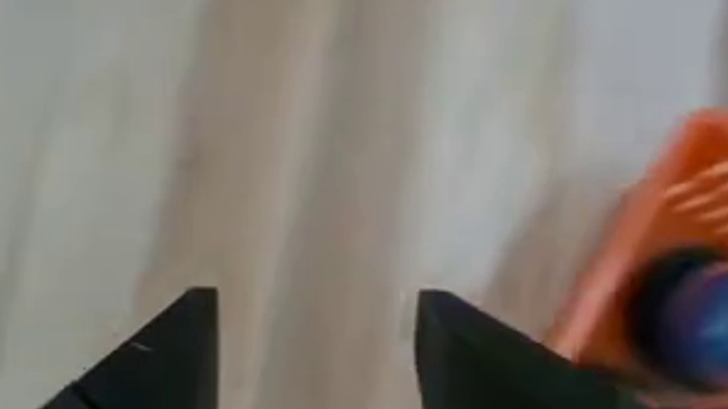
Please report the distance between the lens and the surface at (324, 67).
Depth: 11in.
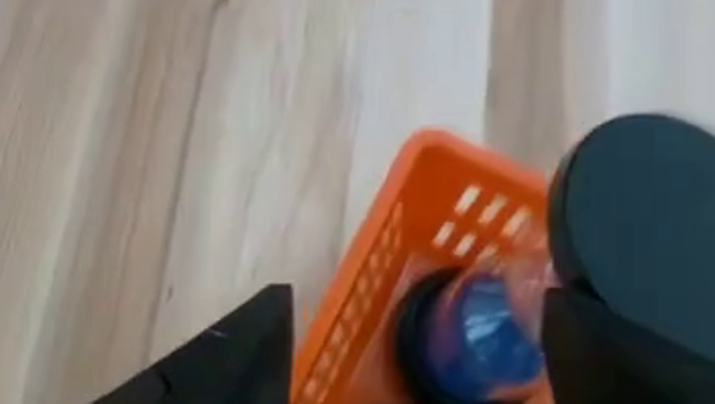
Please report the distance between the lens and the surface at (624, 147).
Depth: 5in.
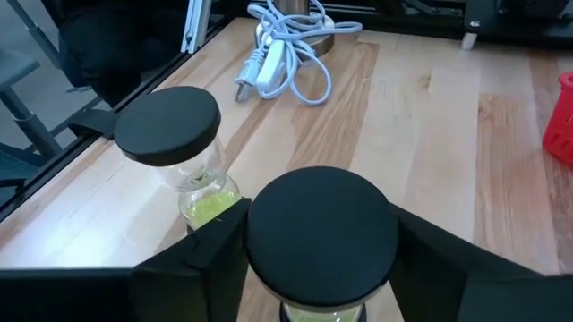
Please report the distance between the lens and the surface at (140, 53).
Depth: 42in.
